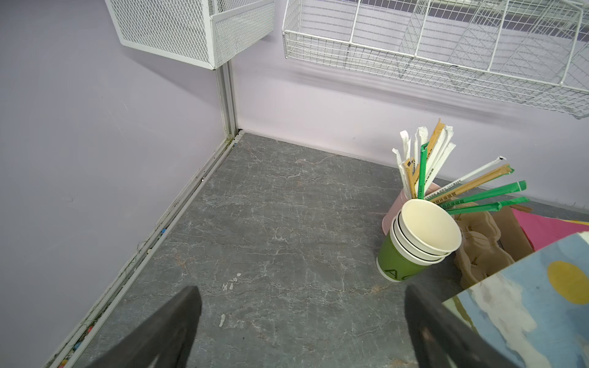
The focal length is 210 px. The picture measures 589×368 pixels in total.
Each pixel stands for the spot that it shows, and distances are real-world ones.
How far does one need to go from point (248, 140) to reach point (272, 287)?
422mm

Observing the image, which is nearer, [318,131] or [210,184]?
[210,184]

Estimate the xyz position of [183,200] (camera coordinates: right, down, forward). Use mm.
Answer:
(-283, 43, 512)

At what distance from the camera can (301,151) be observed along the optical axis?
2.108 ft

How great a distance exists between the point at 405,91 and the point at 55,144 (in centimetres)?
67.3

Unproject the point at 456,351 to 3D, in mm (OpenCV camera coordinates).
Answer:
(50, 50, 65)

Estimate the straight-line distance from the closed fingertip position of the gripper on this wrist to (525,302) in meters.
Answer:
0.252

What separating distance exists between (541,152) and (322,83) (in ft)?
2.008

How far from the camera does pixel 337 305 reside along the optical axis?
36.2 cm

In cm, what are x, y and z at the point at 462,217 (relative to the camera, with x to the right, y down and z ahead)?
(39.5, 8.1, 49.9)

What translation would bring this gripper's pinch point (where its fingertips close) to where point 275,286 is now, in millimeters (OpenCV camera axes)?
(-41, 125, 278)

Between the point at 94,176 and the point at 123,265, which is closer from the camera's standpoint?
the point at 94,176

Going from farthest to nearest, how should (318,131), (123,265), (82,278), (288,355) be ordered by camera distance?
(318,131), (123,265), (82,278), (288,355)

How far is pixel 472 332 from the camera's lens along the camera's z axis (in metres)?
0.068

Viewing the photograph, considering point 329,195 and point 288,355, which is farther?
point 329,195

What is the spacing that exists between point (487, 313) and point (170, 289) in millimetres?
450

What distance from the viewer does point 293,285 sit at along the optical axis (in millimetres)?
376

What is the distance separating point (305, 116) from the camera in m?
0.635

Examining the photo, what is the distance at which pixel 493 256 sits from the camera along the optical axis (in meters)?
0.414

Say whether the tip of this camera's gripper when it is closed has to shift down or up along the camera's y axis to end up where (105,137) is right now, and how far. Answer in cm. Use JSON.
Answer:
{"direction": "up", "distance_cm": 11.6}

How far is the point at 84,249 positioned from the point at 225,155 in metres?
0.341

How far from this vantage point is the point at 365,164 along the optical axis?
0.628m

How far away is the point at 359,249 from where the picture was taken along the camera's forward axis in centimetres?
43.8

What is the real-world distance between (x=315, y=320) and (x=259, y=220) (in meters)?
0.214

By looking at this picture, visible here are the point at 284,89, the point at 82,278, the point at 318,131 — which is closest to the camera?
the point at 82,278

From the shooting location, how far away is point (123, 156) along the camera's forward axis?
367 millimetres

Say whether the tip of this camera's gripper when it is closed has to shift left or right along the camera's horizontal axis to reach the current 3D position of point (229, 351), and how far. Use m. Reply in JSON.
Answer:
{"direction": "left", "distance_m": 0.102}
